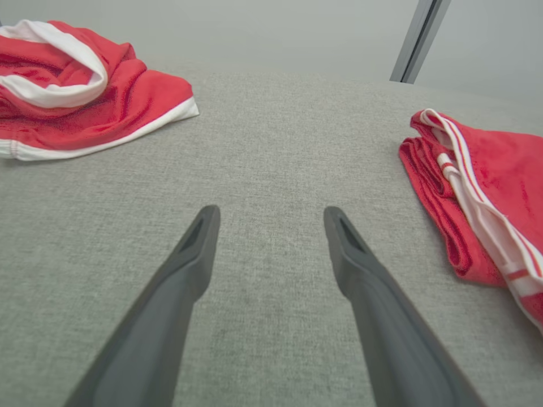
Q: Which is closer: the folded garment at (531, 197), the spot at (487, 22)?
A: folded garment at (531, 197)
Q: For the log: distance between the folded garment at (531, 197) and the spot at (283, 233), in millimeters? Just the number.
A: 168
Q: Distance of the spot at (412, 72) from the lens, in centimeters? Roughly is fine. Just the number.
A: 67
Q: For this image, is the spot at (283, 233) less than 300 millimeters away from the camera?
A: Yes.
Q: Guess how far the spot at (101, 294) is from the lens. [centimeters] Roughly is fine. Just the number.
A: 14
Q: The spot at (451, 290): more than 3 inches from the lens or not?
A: Yes.
